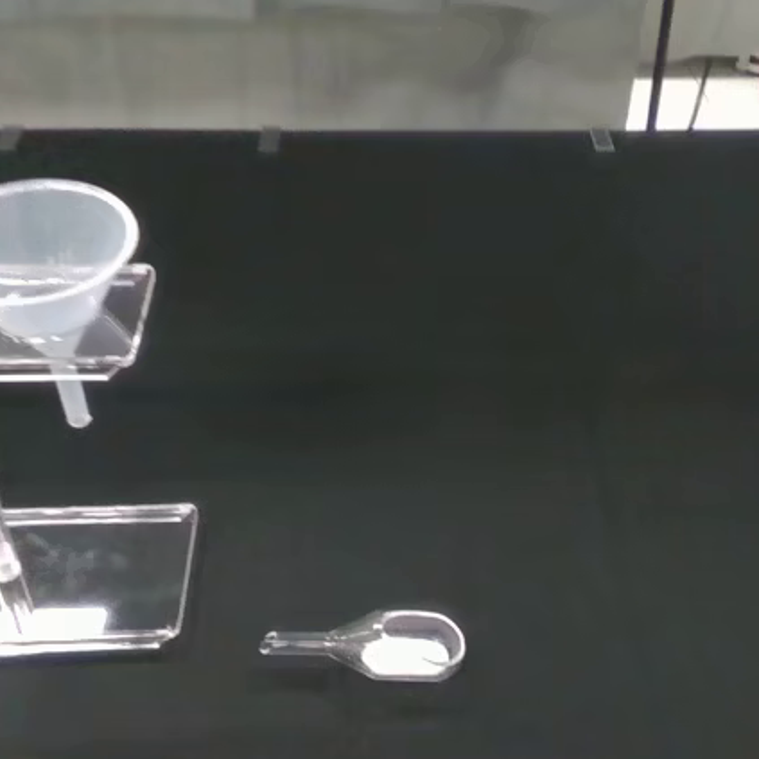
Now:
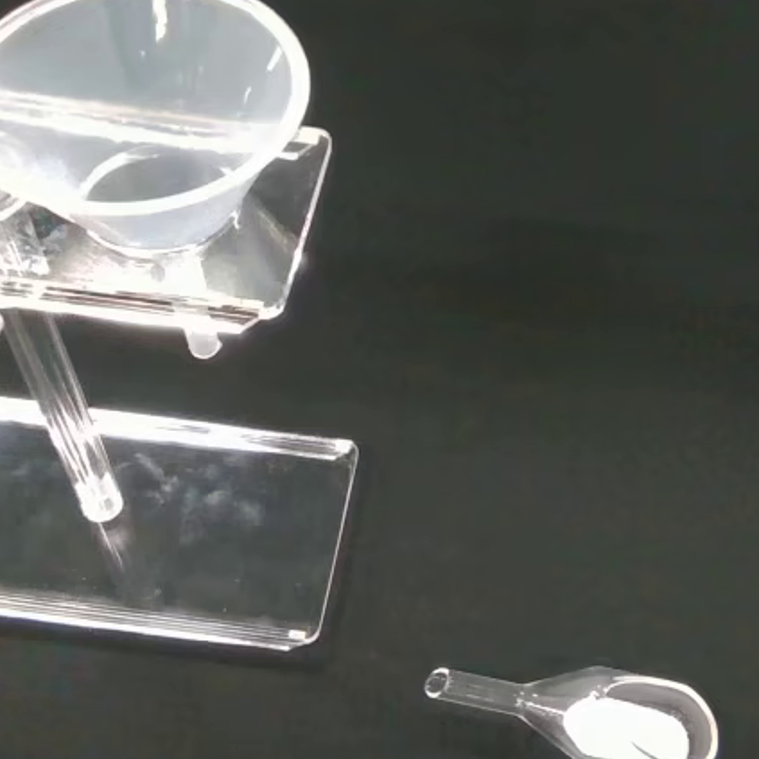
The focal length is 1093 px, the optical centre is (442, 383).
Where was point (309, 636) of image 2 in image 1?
[172, 632]
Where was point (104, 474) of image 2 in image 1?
[6, 545]
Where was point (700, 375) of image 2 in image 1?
[441, 432]
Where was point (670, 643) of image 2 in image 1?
[431, 600]
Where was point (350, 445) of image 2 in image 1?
[191, 507]
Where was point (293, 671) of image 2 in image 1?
[163, 661]
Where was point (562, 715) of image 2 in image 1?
[358, 648]
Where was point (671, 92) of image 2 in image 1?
[407, 252]
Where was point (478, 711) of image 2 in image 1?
[300, 662]
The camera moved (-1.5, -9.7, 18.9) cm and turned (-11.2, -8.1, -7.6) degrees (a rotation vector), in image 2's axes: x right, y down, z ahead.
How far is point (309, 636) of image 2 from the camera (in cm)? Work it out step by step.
Match in image 1: (172, 632)
Lens distortion: small
Without the rotation = (172, 632) rotated by (11.2, 8.1, 7.6) degrees = (320, 385)
Disparity in y = 385 - 636 = -251 px
Pixels from centre = 385 - 383 = 2 px
Depth = (focal length * move down - pixels from centre * move ahead) / disparity = (1093 * (-9.7) - 2 * 18.9) / (-251) = (-10602.1 - 37.8) / (-251) = -10639.9 / (-251) = 42.4 cm
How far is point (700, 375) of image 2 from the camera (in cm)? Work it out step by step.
Match in image 1: (441, 432)
Lens distortion: small
Without the rotation = (441, 432) rotated by (11.2, 8.1, 7.6) degrees = (605, 227)
Disparity in y = 227 - 375 = -148 px
Pixels from centre = 227 - 383 = -156 px
Depth = (focal length * move down - pixels from centre * move ahead) / disparity = (1093 * (-9.7) - (-156) * 18.9) / (-148) = (-10602.1 - (-2948.4)) / (-148) = -7653.7 / (-148) = 51.7 cm
